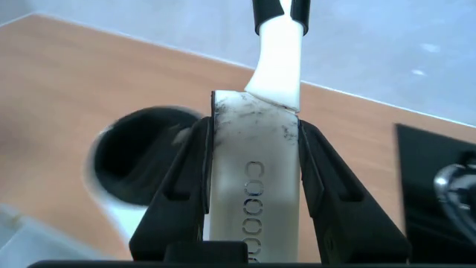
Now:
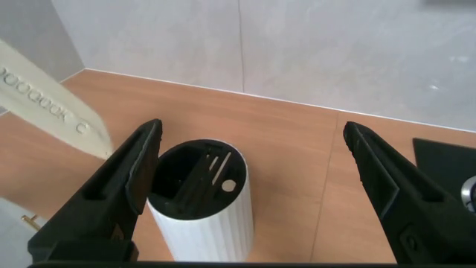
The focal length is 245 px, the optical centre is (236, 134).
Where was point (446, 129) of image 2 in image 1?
[426, 117]
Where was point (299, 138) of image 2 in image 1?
hidden
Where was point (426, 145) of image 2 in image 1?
[409, 132]
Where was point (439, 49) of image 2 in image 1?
[437, 30]
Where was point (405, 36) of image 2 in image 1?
[405, 11]
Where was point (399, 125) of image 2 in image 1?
[381, 108]
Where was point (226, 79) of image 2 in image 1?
[204, 42]
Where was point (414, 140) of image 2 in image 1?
[397, 125]
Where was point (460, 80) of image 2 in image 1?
[450, 66]
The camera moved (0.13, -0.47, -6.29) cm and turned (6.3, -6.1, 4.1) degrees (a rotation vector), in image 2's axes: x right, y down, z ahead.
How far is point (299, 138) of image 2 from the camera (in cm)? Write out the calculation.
In image 1: hidden, so can't triangulate
Depth ≈ 70.4 cm
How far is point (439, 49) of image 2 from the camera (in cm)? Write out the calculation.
In image 1: (437, 30)
Lens distortion: small
Without the rotation = (437, 30) rotated by (-6.3, 6.1, -4.1) degrees = (466, 37)
Shift in x = 466 − 439 = 27 px
Pixels from centre = 466 − 236 = 230 px
Depth = (focal length × move right − pixels from centre × move ahead) / shift = (245 × 0.13 − 230 × (-6.29)) / 27 = (31.85 − (-1446.7)) / 27 = 1478.55 / 27 = 54.8 cm
